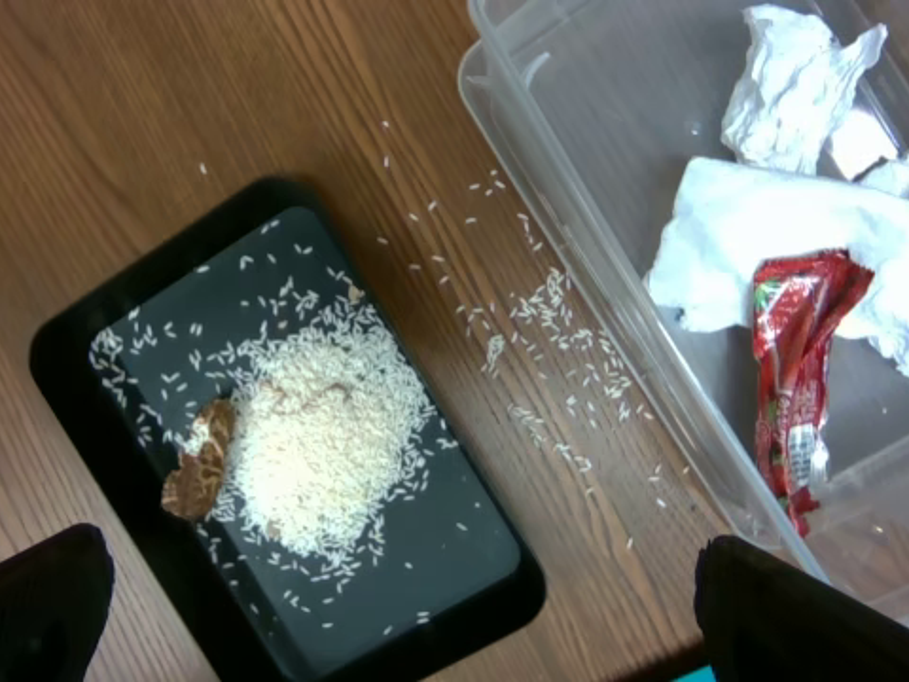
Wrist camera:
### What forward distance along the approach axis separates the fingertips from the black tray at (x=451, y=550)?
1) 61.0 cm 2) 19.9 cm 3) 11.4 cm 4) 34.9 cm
2

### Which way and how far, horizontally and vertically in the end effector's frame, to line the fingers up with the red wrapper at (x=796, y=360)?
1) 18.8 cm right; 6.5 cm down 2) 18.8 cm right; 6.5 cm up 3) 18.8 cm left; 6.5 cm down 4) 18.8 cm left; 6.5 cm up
1

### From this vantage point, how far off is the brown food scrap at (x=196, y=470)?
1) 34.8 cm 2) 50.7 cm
1

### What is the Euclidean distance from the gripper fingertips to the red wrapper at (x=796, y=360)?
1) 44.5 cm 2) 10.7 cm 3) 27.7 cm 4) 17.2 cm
3

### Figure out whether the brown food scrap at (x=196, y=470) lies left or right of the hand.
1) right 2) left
2

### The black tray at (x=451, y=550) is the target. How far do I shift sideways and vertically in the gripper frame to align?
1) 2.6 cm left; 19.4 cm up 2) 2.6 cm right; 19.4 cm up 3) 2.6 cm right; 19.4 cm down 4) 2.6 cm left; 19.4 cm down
3

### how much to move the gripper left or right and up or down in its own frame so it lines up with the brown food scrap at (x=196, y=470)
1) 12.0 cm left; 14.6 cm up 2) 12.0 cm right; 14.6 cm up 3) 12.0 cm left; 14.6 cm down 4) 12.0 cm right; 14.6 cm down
3

